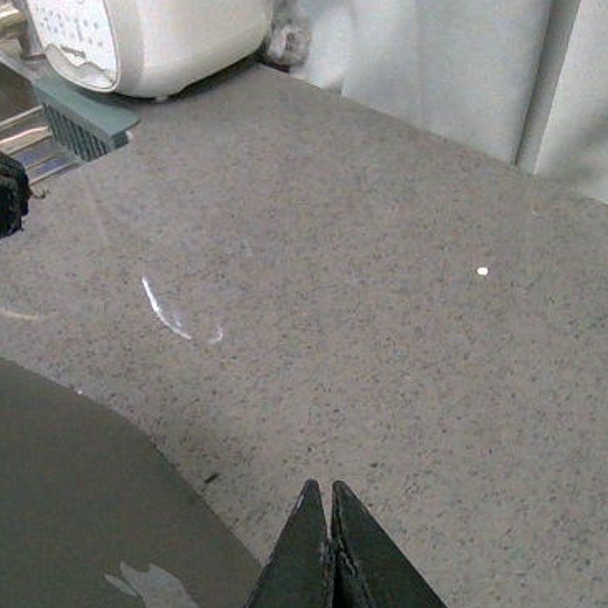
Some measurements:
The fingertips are 0.199 m off the counter.
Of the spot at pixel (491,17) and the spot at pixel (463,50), the spot at pixel (491,17) is higher.
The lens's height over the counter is 0.287 m.
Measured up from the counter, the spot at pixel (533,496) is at 0.000 m.
